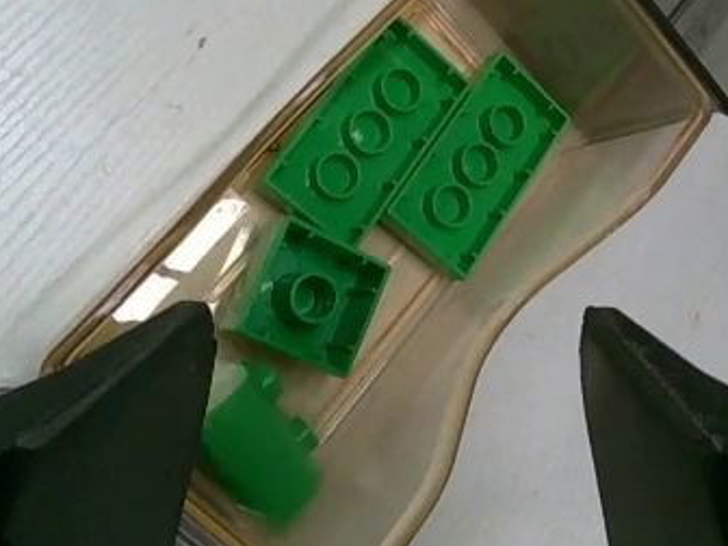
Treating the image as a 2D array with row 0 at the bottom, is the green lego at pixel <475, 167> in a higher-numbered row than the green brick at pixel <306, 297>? Yes
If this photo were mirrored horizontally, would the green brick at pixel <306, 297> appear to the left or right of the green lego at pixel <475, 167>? Right
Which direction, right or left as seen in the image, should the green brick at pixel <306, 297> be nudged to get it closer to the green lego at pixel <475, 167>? Right
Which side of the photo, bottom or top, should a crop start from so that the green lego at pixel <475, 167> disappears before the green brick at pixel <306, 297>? Top
